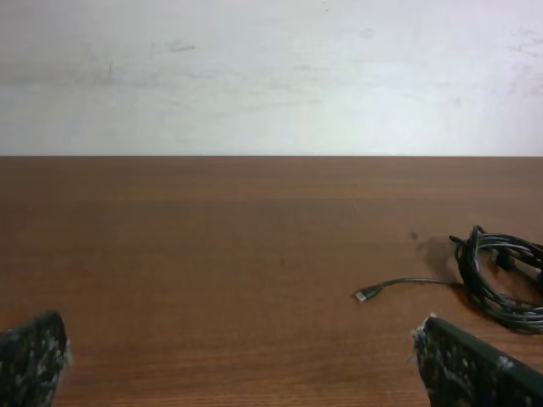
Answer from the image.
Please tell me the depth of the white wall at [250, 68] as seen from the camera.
0.560 m
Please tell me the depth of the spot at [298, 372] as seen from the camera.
0.276 m
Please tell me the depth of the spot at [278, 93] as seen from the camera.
0.584 m
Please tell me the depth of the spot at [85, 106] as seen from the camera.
0.551 m
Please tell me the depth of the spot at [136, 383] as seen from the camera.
0.257 m
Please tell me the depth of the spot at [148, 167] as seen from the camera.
0.562 m
